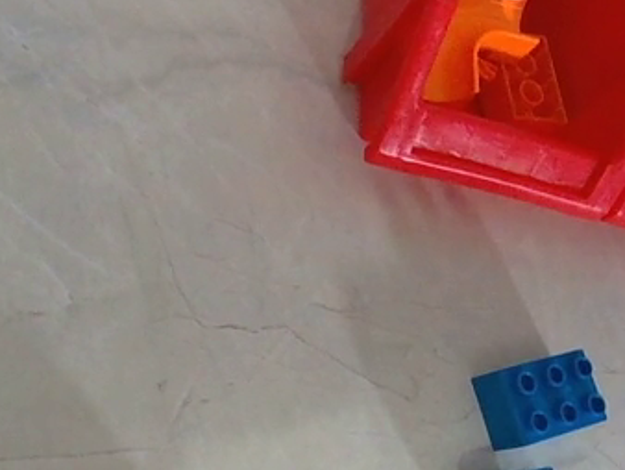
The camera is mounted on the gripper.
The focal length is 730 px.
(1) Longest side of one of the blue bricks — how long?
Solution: 5.1cm.
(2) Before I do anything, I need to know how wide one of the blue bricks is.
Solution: About 3.2cm.
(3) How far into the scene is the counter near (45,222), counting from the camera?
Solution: I'd say 26.0cm.
